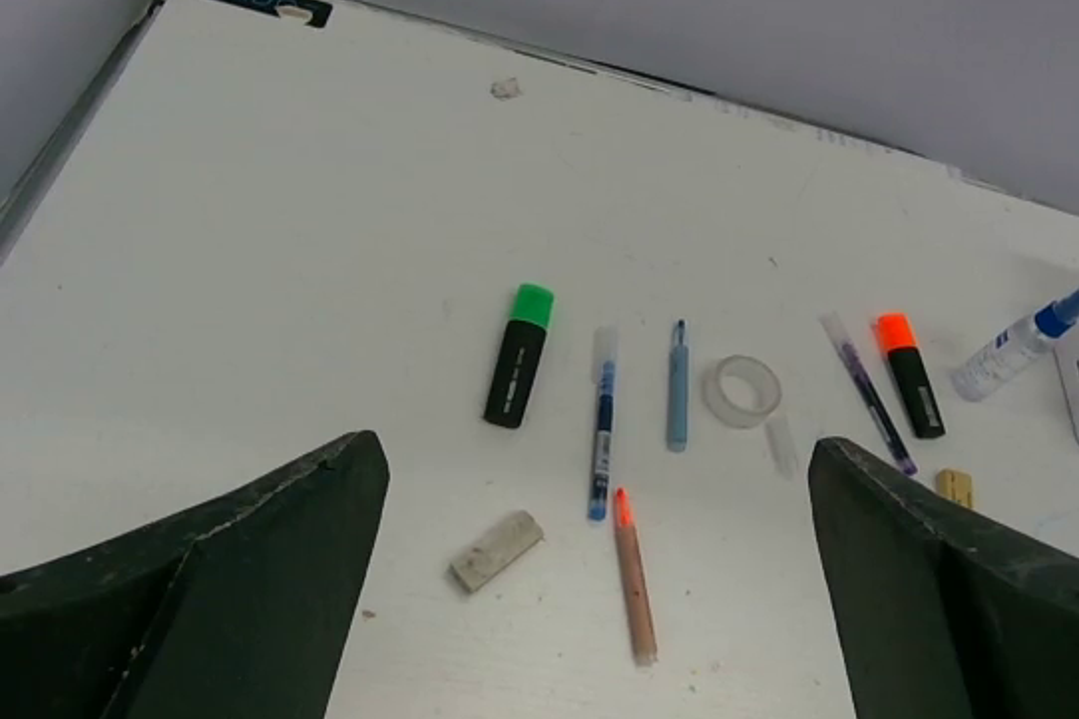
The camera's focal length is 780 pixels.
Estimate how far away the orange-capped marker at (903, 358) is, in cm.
63.2
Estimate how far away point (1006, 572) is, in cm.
8.0
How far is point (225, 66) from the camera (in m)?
0.585
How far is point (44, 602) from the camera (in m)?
0.070
